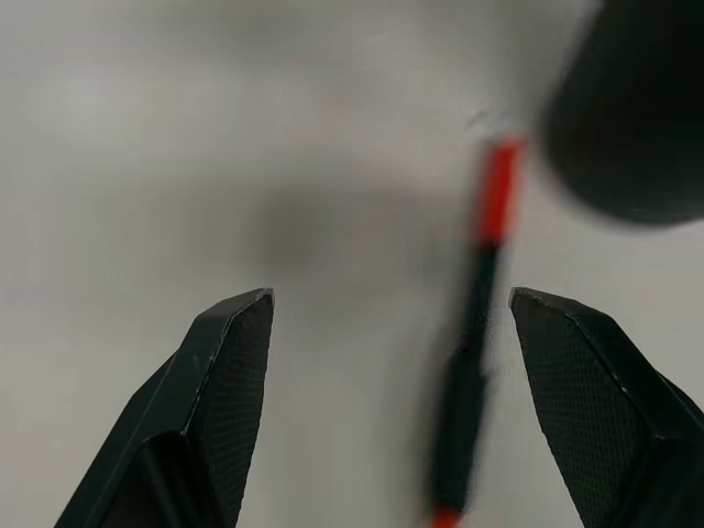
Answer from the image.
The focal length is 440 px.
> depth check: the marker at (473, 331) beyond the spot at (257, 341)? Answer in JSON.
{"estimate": true}
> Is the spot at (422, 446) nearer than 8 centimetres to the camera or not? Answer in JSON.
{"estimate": false}
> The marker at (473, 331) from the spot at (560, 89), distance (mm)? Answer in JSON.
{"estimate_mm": 85}
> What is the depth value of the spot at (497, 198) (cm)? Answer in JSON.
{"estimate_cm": 14.9}
